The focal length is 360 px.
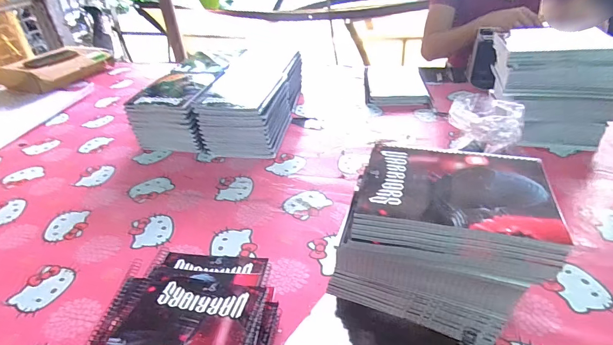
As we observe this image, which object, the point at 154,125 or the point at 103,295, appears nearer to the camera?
the point at 103,295

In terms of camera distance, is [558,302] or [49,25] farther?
[49,25]

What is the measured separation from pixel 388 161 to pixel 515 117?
299mm

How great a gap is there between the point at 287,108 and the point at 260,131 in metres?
0.181

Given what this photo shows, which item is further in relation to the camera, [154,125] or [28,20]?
[28,20]

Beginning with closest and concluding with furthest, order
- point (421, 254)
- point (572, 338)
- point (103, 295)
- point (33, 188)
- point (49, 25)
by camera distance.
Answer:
point (421, 254) < point (572, 338) < point (103, 295) < point (33, 188) < point (49, 25)

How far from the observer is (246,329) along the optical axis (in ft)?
1.275

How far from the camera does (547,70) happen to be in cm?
69.4

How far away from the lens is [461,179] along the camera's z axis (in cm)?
41.1

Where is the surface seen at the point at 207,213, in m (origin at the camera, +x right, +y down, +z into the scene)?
(-0.179, 0.074, 0.654)

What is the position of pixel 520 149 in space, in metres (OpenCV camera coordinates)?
(0.455, -0.050, 0.767)

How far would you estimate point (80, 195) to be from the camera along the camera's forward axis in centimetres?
72.8

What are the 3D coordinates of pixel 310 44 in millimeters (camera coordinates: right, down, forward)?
(18, -643, 1812)

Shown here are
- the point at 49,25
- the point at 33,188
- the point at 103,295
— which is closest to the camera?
the point at 103,295

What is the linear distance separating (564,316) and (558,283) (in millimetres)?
52

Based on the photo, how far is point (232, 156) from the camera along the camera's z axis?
0.812 m

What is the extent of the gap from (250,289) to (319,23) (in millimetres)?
1594

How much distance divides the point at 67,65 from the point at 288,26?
962 millimetres

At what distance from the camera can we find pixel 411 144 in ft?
2.627

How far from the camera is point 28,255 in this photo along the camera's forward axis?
0.596 metres

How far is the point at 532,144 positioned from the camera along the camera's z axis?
0.765 metres

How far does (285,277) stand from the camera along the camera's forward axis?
0.522 metres

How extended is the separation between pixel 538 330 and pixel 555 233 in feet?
0.558
